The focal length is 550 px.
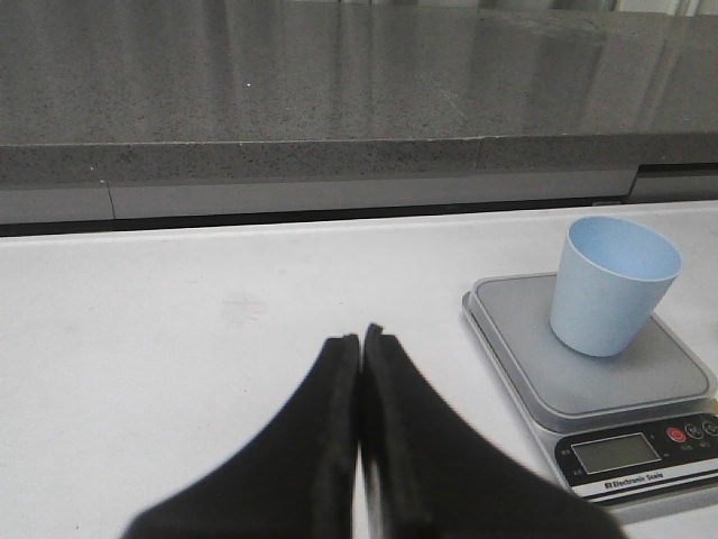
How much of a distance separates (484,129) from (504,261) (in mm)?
142

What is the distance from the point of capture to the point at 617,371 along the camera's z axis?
39.9cm

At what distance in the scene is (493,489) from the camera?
0.06 m

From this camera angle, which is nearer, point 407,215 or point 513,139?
point 513,139

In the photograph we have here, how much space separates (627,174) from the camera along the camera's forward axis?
665 millimetres

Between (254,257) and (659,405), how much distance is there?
36.0 centimetres

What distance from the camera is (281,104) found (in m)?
0.61

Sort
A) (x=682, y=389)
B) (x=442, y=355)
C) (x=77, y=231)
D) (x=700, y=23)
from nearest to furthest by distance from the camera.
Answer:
(x=682, y=389), (x=442, y=355), (x=77, y=231), (x=700, y=23)

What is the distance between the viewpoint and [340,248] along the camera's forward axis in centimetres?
56.1

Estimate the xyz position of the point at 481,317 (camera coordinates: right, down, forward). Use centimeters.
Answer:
(9.9, 5.9, 44.7)

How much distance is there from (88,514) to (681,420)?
1.278ft

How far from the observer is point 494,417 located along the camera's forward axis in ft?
1.32

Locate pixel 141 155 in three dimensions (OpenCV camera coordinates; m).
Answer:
(-0.202, -0.082, 0.511)

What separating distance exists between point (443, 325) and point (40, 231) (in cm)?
40.4

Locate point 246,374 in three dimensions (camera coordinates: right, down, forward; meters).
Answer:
(-0.086, 0.099, 0.419)

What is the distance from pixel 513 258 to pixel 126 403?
380 mm

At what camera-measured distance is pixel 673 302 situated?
1.721 feet

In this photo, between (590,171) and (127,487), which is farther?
(590,171)

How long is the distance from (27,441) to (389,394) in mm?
363

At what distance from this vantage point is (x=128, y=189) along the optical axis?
0.54m

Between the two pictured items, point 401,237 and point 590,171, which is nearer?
point 401,237

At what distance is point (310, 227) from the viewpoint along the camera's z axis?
0.59m

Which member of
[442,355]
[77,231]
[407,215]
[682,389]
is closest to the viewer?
[682,389]
